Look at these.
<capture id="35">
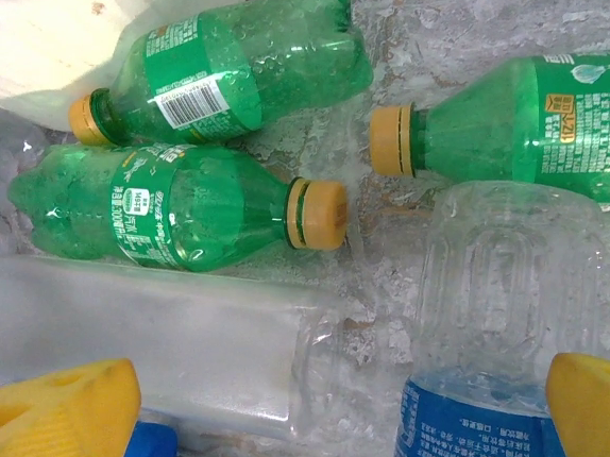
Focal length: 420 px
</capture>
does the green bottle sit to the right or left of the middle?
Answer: left
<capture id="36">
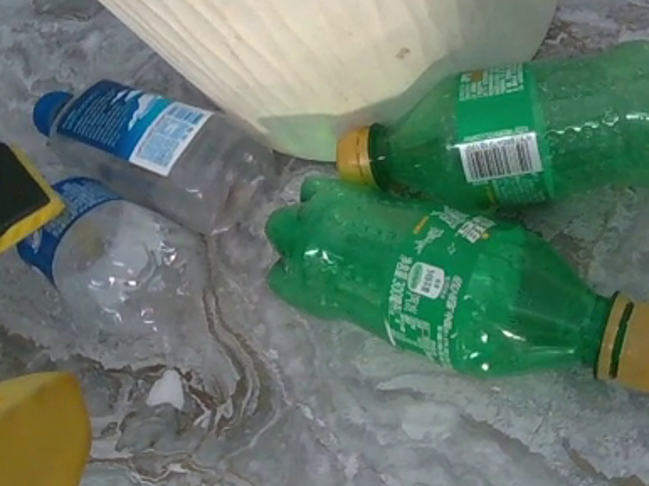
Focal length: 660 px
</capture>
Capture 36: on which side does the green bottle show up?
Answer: right
